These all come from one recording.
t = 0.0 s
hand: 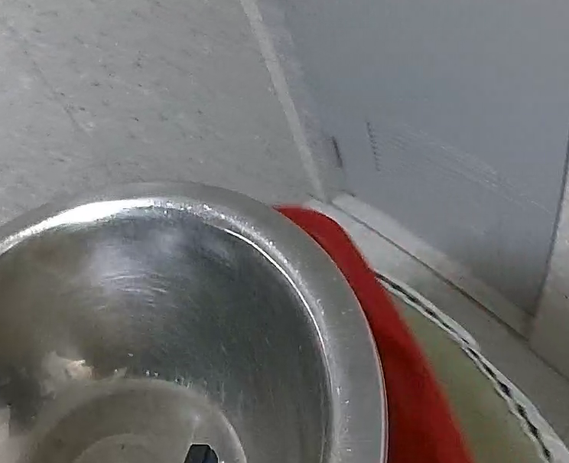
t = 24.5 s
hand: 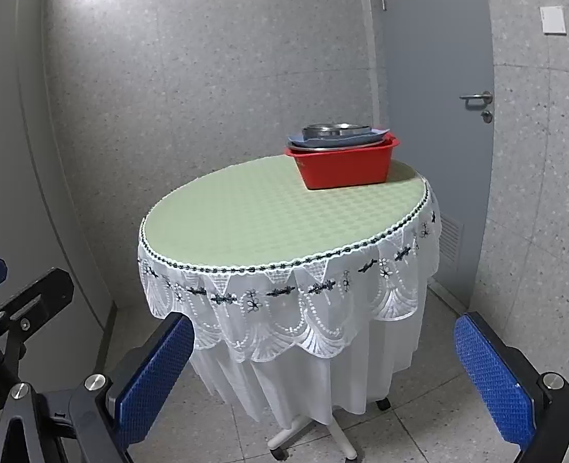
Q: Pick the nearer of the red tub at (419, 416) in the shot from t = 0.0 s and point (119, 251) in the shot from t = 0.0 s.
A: the red tub at (419, 416) in the shot from t = 0.0 s
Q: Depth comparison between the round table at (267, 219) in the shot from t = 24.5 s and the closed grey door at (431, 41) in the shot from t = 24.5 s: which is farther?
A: the closed grey door
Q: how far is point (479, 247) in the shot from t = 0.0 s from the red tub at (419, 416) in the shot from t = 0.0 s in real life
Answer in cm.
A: 115.3 centimetres
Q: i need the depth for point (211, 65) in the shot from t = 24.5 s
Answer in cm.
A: 146.1 centimetres
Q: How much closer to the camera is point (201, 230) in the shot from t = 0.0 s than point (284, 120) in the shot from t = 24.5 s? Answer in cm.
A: 152.4 centimetres
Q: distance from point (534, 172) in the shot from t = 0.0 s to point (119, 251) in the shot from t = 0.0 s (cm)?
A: 89.2 centimetres
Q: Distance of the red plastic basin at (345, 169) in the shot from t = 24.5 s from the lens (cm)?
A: 57.3 centimetres
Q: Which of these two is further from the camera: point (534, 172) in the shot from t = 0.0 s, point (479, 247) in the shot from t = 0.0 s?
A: point (479, 247) in the shot from t = 0.0 s
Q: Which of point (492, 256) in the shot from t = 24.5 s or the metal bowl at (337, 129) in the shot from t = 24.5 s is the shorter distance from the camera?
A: the metal bowl at (337, 129) in the shot from t = 24.5 s
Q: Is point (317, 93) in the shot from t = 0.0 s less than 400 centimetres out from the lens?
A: yes
